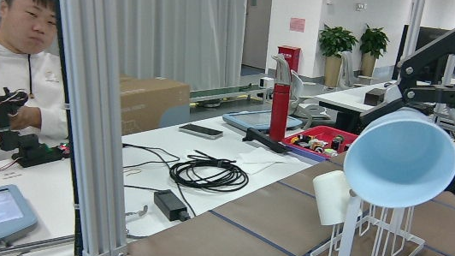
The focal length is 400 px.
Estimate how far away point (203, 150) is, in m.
1.021
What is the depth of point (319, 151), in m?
1.060
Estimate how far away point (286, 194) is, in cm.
76.1
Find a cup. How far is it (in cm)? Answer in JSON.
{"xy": [402, 160], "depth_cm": 37.0}
